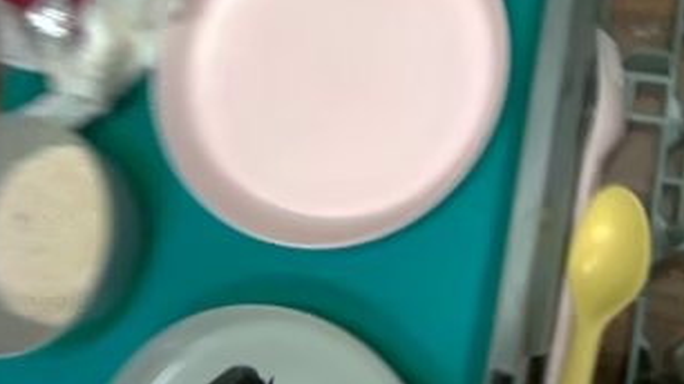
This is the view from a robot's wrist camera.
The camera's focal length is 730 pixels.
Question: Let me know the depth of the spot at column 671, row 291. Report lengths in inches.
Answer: About 11.9 inches.

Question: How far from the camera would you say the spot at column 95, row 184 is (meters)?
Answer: Approximately 0.409 meters.

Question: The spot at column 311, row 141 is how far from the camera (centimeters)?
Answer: Its depth is about 37.7 centimeters.

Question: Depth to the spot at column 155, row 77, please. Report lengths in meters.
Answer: 0.394 meters or so.

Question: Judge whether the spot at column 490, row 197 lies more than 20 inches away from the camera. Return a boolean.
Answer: False

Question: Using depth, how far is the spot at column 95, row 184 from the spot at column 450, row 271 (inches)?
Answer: They're about 7.7 inches apart.

